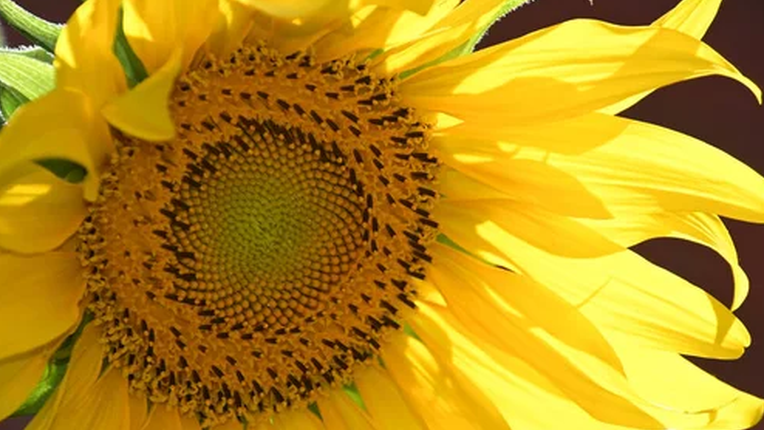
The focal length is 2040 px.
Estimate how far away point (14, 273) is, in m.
0.415
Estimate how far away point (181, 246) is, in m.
0.439
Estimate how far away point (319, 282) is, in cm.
45.7
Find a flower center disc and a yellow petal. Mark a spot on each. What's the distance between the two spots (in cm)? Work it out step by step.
Flower center disc: at (262, 234), depth ≈ 44.2 cm
Yellow petal: at (563, 73), depth ≈ 42.4 cm
Offset in the image plane ≈ 7.2 cm
Depth offset = 44.2 - 42.4 = 1.8 cm
Distance = √(offset in the image plane² + depth offset²) = √(7.2² + 1.8²) = 7.4 cm
